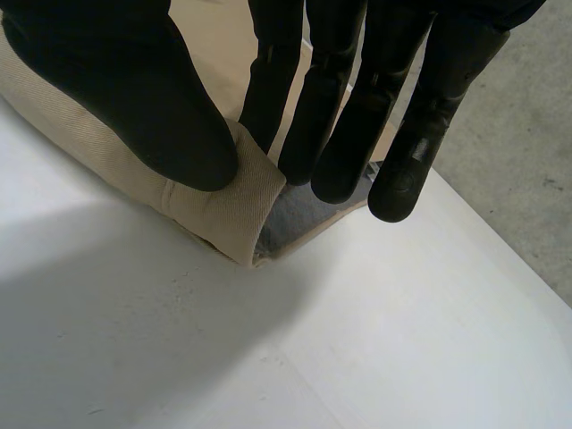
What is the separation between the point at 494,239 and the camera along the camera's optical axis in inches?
21.26

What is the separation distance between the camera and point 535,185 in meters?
0.540

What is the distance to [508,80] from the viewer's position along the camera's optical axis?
0.527m

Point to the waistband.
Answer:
(223, 201)

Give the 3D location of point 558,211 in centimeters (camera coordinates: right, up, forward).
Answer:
(42.1, 0.0, 53.3)

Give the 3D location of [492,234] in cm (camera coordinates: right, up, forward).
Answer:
(32.8, -3.6, 54.9)

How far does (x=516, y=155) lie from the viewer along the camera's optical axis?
0.544 m

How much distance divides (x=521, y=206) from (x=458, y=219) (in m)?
0.134

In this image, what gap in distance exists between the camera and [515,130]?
21.13 inches

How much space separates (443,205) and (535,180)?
16.4 centimetres

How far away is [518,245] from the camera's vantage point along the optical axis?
1.873ft

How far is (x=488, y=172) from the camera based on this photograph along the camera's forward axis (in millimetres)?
568

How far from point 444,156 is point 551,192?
0.535ft

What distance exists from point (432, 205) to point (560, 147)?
0.732ft

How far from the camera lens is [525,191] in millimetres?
549
